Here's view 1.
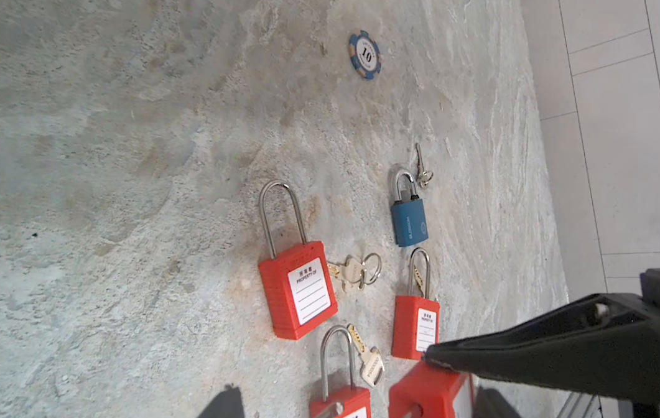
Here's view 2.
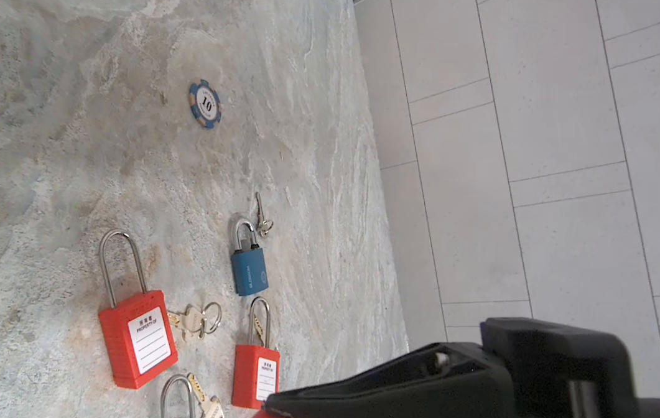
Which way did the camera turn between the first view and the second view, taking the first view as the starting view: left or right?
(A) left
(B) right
B

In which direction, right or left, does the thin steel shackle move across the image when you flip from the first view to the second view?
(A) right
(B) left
B

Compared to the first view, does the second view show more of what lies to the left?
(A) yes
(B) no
B

